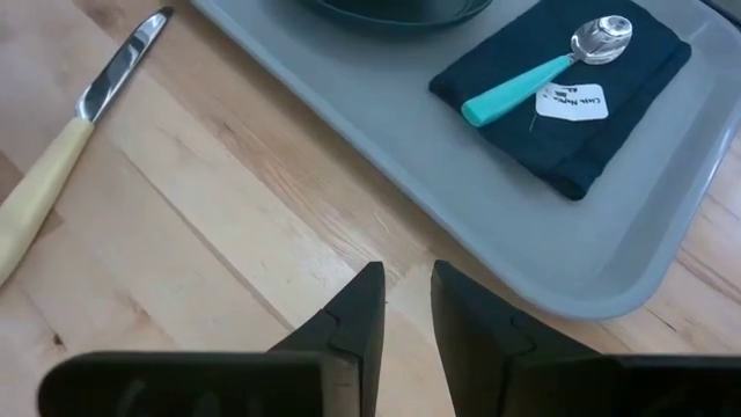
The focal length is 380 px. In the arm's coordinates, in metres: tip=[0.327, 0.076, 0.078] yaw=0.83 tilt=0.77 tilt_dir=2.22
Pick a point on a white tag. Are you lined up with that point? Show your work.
White tag: pixel (574, 103)
Where the gripper would land if lowered straight down: (360, 315)
Error right in the picture ≈ 0.155 m
Error up in the picture ≈ 0.152 m
Picture right, in the arm's axes = (cos(yaw), sin(yaw)) = (cos(0.83), sin(0.83)) = (0.675, 0.738)
Picture up, in the arm's axes = (-sin(yaw), cos(yaw)) = (-0.738, 0.675)
Move = error right × picture right + error up × picture up = 0.155 × (0.675, 0.738) + 0.152 × (-0.738, 0.675) = (-0.008, 0.217) m
New position = tip + move = (0.327, 0.076) + (-0.008, 0.217) = (0.319, 0.293) m
Distance to move = √((-0.008)² + 0.217²) = 0.217 m
Lined up (within 0.02 m)? 0.217 ≥ 0.02, so no
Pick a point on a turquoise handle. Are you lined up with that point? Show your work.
Turquoise handle: pixel (490, 104)
Where the gripper would land if lowered straight down: (360, 315)
Error right in the picture ≈ 0.081 m
Error up in the picture ≈ 0.134 m
Picture right, in the arm's axes = (cos(yaw), sin(yaw)) = (cos(0.83), sin(0.83)) = (0.675, 0.738)
Picture up, in the arm's axes = (-sin(yaw), cos(yaw)) = (-0.738, 0.675)
Move = error right × picture right + error up × picture up = 0.081 × (0.675, 0.738) + 0.134 × (-0.738, 0.675) = (-0.044, 0.150) m
New position = tip + move = (0.327, 0.076) + (-0.044, 0.150) = (0.283, 0.226) m
Distance to move = √((-0.044)² + 0.150²) = 0.156 m
Lined up (within 0.02 m)? 0.156 ≥ 0.02, so no
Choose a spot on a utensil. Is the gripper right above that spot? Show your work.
Utensil: pixel (600, 39)
Where the gripper would land if lowered straight down: (360, 315)
Error right in the picture ≈ 0.190 m
Error up in the picture ≈ 0.218 m
Picture right, in the arm's axes = (cos(yaw), sin(yaw)) = (cos(0.83), sin(0.83)) = (0.675, 0.738)
Picture up, in the arm's axes = (-sin(yaw), cos(yaw)) = (-0.738, 0.675)
Move = error right × picture right + error up × picture up = 0.190 × (0.675, 0.738) + 0.218 × (-0.738, 0.675) = (-0.033, 0.287) m
New position = tip + move = (0.327, 0.076) + (-0.033, 0.287) = (0.294, 0.363) m
Distance to move = √((-0.033)² + 0.287²) = 0.289 m
Lined up (within 0.02 m)? 0.289 ≥ 0.02, so no
